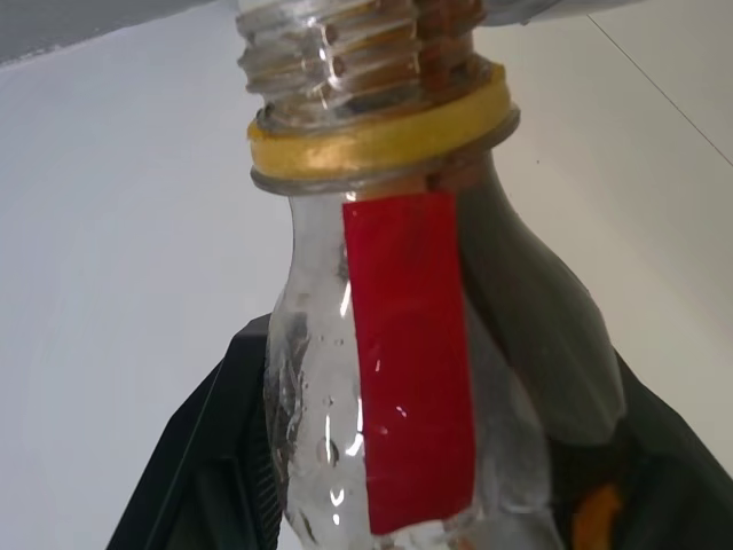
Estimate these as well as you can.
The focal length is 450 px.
the surface at column 281, row 344 depth estimate ... 0.068 m
the surface at column 247, row 477 depth (from camera) ... 0.065 m
the surface at column 183, row 480 camera distance ... 0.059 m
the surface at column 183, row 480 / the surface at column 162, row 470 distance ... 0.004 m
